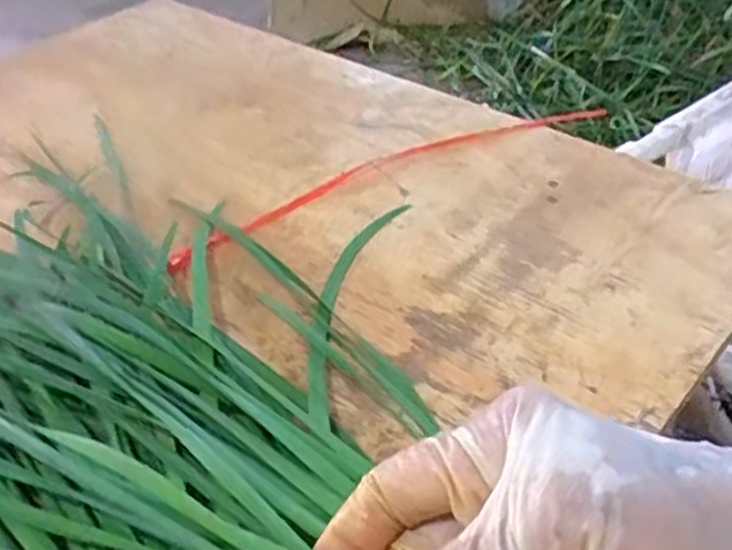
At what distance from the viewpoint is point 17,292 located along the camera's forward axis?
1.334 ft

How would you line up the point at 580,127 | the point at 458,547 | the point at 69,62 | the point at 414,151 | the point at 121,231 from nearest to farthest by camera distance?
the point at 458,547
the point at 121,231
the point at 414,151
the point at 69,62
the point at 580,127

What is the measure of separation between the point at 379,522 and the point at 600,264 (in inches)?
10.42

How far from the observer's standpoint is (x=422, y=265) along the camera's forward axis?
44.2 centimetres

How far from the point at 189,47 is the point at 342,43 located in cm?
107.4

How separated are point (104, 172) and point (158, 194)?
4.7 centimetres

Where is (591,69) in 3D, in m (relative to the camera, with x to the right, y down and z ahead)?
(0.427, -0.388, 1.497)

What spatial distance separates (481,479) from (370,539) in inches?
1.41

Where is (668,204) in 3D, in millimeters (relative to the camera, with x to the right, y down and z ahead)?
(180, -42, 471)

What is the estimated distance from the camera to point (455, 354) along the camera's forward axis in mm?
391

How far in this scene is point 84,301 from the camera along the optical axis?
390 millimetres

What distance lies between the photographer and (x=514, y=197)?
48.7 cm

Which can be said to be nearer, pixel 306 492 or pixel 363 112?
pixel 306 492

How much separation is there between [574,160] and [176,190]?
0.257 metres

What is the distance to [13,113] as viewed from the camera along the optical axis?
1.927 ft

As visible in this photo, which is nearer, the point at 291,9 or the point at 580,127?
the point at 580,127

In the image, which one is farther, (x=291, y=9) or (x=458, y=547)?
(x=291, y=9)

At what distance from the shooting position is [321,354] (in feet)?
1.211

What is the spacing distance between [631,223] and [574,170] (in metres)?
0.067

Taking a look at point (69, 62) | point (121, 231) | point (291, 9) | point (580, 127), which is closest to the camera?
point (121, 231)

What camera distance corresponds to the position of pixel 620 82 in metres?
1.472

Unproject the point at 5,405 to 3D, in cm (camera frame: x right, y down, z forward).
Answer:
(-15.1, 5.4, 33.2)

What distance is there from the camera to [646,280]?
427 mm
